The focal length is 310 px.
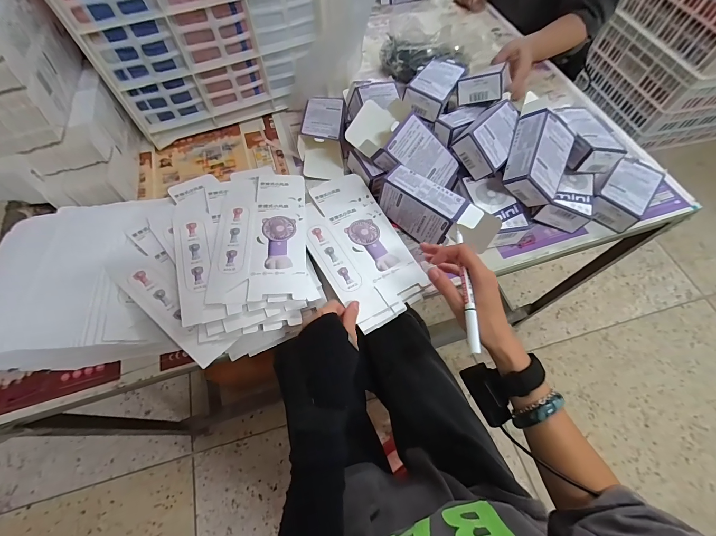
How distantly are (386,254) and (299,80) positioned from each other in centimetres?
42.3

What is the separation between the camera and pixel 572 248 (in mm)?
549

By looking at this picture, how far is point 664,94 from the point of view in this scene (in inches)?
58.15

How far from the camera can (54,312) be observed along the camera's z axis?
408mm

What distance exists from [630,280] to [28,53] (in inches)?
74.04

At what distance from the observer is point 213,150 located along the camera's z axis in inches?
25.60

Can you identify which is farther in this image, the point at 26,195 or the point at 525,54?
the point at 525,54

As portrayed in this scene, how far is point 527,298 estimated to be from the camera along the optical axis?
125.1 cm

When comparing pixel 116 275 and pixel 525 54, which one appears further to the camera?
pixel 525 54

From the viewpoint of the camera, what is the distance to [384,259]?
1.558 ft

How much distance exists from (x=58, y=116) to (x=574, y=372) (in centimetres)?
150.8

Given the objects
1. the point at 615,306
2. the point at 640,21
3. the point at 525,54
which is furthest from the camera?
the point at 640,21

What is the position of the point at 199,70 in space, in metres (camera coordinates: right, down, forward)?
(-0.281, -0.350, 0.555)

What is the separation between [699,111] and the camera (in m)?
1.548

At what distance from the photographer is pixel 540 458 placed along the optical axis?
1.146ft

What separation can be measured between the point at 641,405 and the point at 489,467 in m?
1.012

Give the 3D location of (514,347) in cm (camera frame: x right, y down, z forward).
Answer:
(17.9, 9.2, 36.0)

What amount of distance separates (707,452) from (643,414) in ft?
0.692

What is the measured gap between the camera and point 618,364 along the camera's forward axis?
1.148m

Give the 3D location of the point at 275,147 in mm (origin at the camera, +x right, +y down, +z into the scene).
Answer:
(-170, -249, 650)

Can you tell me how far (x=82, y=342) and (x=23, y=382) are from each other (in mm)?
128

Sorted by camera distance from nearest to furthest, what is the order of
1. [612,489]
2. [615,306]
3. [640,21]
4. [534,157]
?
[612,489], [534,157], [615,306], [640,21]

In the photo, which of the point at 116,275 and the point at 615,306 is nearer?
the point at 116,275
